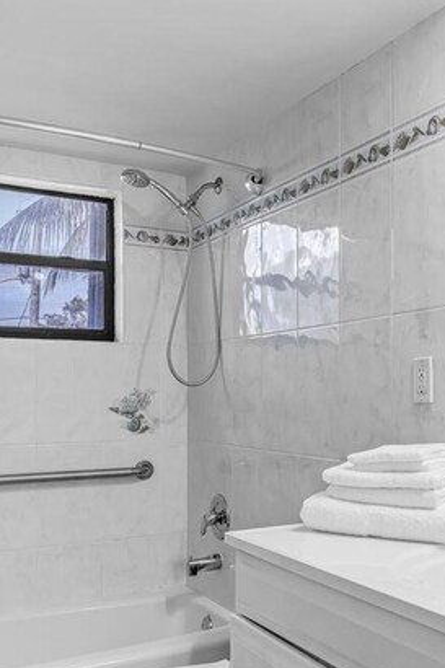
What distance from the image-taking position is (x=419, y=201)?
1.86 metres

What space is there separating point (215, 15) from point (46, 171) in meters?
1.24

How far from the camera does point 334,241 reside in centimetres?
220

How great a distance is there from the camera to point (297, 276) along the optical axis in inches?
94.1

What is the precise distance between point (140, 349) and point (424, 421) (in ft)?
5.11

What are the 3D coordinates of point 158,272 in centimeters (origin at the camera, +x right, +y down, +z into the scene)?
(-24, -23, 319)

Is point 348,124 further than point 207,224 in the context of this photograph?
No

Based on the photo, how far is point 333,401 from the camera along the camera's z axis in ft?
7.14

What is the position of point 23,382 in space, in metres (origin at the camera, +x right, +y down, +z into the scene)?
(-0.72, 0.19, 2.95)

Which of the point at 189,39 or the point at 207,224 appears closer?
the point at 189,39

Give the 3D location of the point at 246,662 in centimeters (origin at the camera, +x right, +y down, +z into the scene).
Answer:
(5, 61, 138)

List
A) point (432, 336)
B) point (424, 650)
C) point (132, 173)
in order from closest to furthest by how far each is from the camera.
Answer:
point (424, 650) < point (432, 336) < point (132, 173)

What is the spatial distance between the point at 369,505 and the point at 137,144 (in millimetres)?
1455

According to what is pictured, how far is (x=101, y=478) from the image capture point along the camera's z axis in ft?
9.82

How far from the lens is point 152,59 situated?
227cm

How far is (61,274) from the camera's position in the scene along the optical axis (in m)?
3.10

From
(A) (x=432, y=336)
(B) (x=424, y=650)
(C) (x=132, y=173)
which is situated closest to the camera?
(B) (x=424, y=650)

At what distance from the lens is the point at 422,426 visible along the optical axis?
5.95 ft

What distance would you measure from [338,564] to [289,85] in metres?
1.63

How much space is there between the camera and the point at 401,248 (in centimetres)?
192

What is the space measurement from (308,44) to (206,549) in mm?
1847

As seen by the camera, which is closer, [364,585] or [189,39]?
[364,585]

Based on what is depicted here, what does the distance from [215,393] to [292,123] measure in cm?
101
